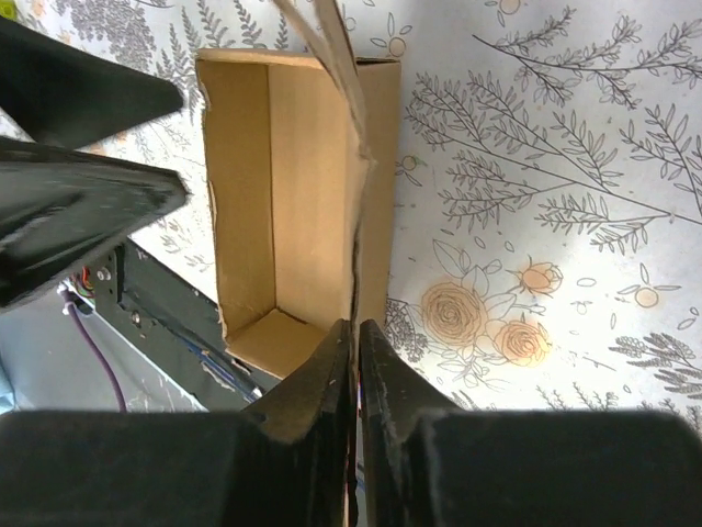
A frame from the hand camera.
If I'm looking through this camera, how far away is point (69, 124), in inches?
8.9 inches.
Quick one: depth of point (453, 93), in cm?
23.3 centimeters.
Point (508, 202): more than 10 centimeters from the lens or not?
Yes.
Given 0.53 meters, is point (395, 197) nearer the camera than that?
Yes.
